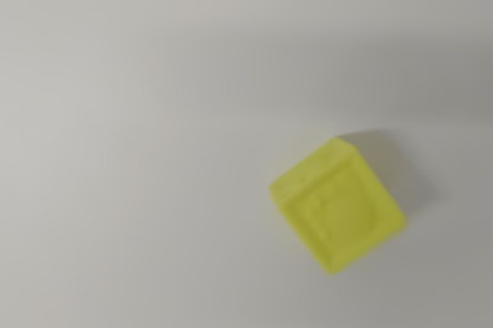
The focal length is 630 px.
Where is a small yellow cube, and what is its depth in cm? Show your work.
Pixel: (333, 199)
Endpoints: (304, 160), (370, 250)
Apparent size = sqrt((370 - 304)^2 + (250 - 160)^2) = 112 px
Physical size: about 6.7 cm
Depth = focal length * physical size / apparent size = 630 * 6.7 / 112 = 37.7 cm
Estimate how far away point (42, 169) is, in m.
0.398
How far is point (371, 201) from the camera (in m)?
0.352
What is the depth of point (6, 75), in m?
0.386
